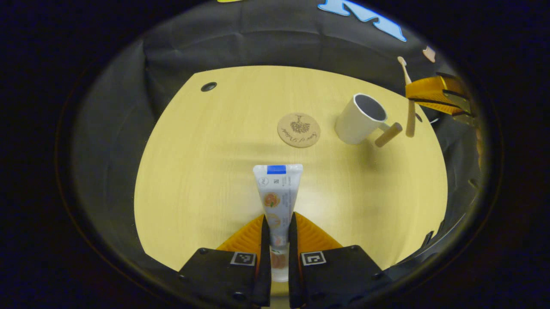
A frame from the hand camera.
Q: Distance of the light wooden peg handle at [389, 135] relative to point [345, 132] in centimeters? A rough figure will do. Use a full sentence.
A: The estimated distance from the light wooden peg handle at [389, 135] to point [345, 132] is 11 cm.
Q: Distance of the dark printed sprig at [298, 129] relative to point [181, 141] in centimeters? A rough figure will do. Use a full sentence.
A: The estimated distance from the dark printed sprig at [298, 129] to point [181, 141] is 29 cm.
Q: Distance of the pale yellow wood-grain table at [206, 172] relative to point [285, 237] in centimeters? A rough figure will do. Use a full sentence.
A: The estimated distance from the pale yellow wood-grain table at [206, 172] to point [285, 237] is 23 cm.
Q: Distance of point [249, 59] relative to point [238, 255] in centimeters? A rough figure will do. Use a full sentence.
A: The estimated distance from point [249, 59] to point [238, 255] is 65 cm.
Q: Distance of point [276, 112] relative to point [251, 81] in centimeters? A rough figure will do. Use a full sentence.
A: The estimated distance from point [276, 112] to point [251, 81] is 18 cm.
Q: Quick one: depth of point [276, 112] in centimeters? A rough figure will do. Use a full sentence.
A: The scene depth at point [276, 112] is 33 cm.
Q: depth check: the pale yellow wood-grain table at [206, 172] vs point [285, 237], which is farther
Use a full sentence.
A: Of the pale yellow wood-grain table at [206, 172] and point [285, 237], the one sitting further away is the pale yellow wood-grain table at [206, 172].
